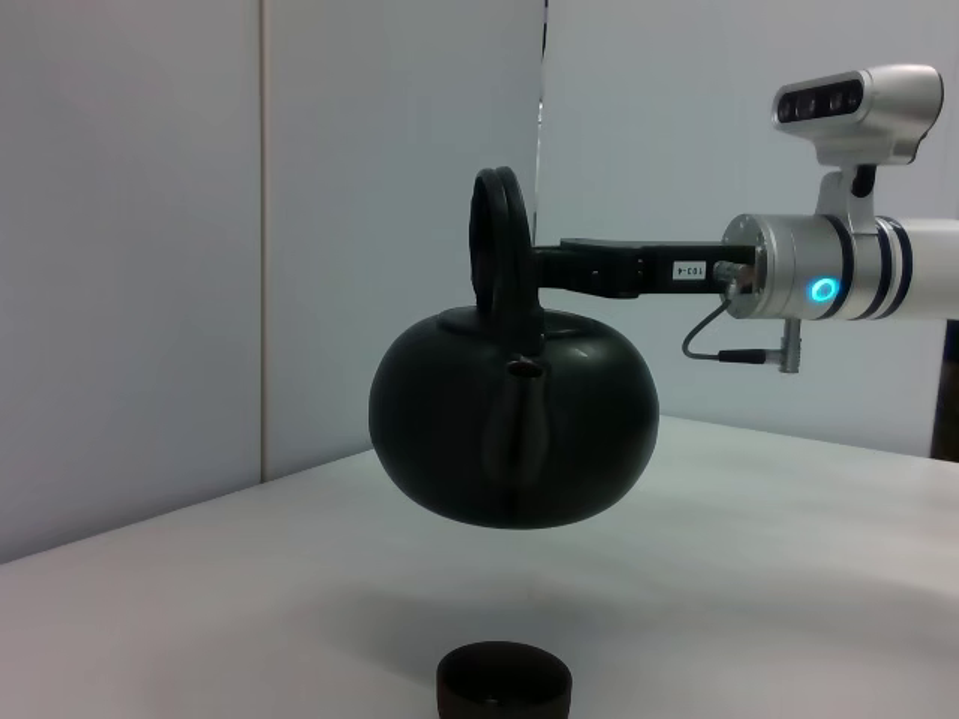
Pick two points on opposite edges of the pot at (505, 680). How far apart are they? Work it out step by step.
Physical size ≈ 5.0 cm
Opposite edges: (436, 680), (571, 680)
Apparent size = 571 − 436 = 135 px
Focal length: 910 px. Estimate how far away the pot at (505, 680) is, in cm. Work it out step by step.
Depth = focal length × physical size / apparent size = 910 × 5.0 / 135 = 33.7 cm
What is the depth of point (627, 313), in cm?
94.7
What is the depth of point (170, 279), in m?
0.576
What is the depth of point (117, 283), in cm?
54.5
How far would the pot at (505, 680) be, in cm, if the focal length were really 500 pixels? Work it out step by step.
Depth = focal length × physical size / apparent size = 500 × 5.0 / 135 = 18.5 cm
